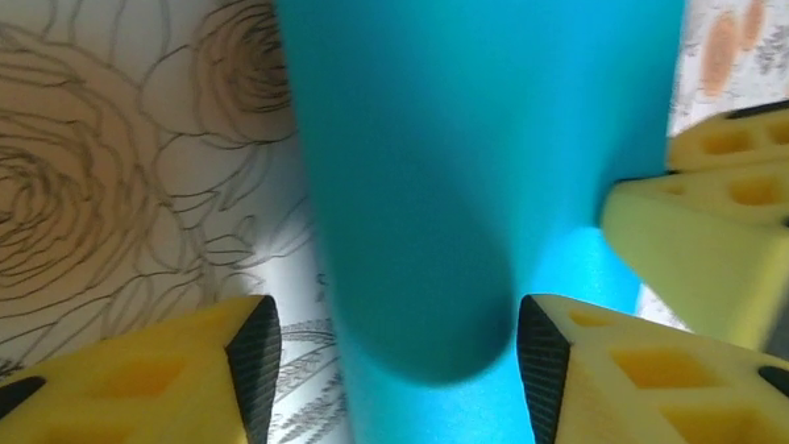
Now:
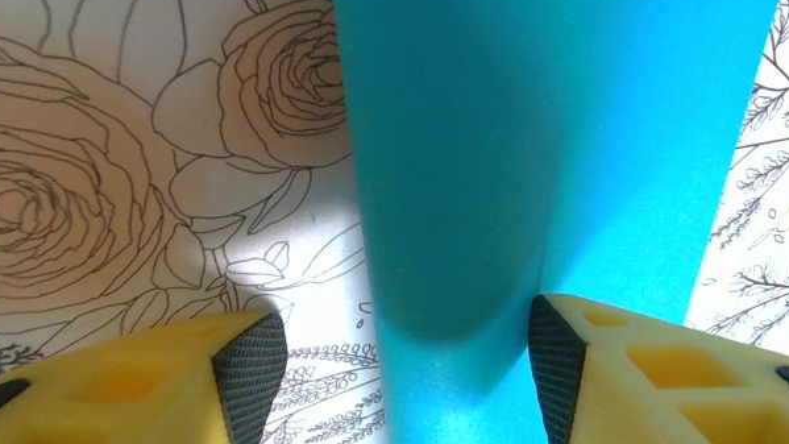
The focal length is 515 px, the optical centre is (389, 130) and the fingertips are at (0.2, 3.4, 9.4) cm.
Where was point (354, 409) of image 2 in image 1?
[322, 394]
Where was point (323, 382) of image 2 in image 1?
[292, 367]
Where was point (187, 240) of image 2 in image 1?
[168, 220]
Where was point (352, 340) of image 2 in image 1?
[314, 316]
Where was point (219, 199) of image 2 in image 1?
[195, 176]
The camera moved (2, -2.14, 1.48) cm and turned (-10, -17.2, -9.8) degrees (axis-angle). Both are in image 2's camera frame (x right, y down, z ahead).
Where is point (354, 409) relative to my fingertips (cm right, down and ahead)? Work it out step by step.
Match in image 1: (322, 394)
Lens distortion: small
Without the rotation = (322, 394) rotated by (10, 17.2, 9.8) degrees = (443, 287)
Disparity in y = 287 - 409 = -122 px
Pixels from centre = 287 - 130 = 157 px
Depth = (focal length * move down - pixels from centre * move ahead) / disparity = (515 * (-2.14) - 157 * 1.48) / (-122) = (-1102.1 - 232.36) / (-122) = -1334.46 / (-122) = 10.9 cm
Right of the camera = (x - centre x) * depth / focal length = (354 - 389) * 10.9 / 515 = -0.7 cm
Down from the camera = (y - centre y) * depth / focal length = (409 - 130) * 10.9 / 515 = 5.9 cm
From the fingertips = (right, down, depth) - fingertips = (-0.7, 5.9, 10.9) - (0.2, 3.4, 9.4) = (-0.9, 2.5, 1.5) cm
Between the fingers? no
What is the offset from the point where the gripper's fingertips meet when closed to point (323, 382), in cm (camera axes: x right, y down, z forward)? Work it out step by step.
Match in image 1: (292, 367)
Lens distortion: small
Without the rotation = (292, 367) rotated by (10, 17.2, 9.8) degrees = (420, 256)
Disparity in y = 256 - 382 = -126 px
Pixels from centre = 256 - 130 = 126 px
Depth = (focal length * move down - pixels from centre * move ahead) / disparity = (515 * (-2.14) - 126 * 1.48) / (-126) = (-1102.1 - 186.48) / (-126) = -1288.58 / (-126) = 10.2 cm
Right of the camera = (x - centre x) * depth / focal length = (323 - 389) * 10.2 / 515 = -1.3 cm
Down from the camera = (y - centre y) * depth / focal length = (382 - 130) * 10.2 / 515 = 5.0 cm
From the fingertips = (right, down, depth) - fingertips = (-1.3, 5.0, 10.2) - (0.2, 3.4, 9.4) = (-1.5, 1.6, 0.8) cm
Between the fingers? maybe
